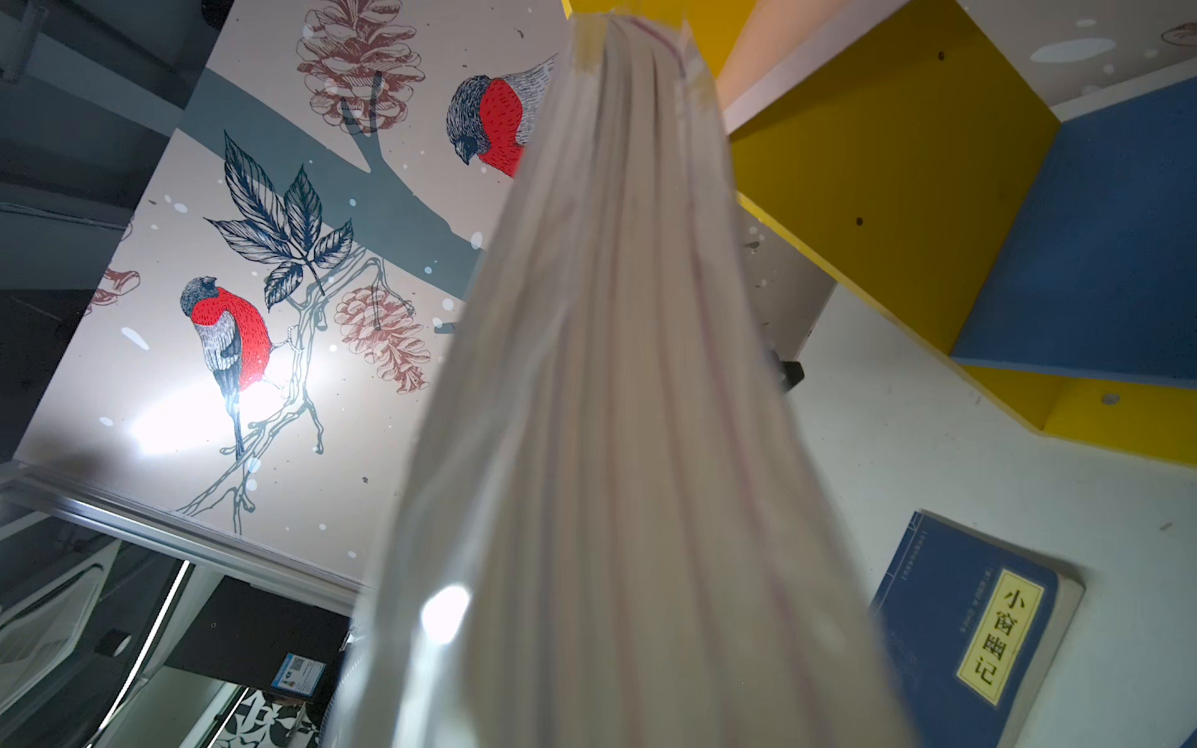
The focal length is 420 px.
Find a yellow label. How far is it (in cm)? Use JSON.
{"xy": [1012, 609], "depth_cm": 33.2}
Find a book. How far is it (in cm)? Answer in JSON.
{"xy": [974, 609], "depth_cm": 35.4}
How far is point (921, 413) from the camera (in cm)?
48.3
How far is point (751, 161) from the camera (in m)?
0.279
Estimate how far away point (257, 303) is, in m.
0.606
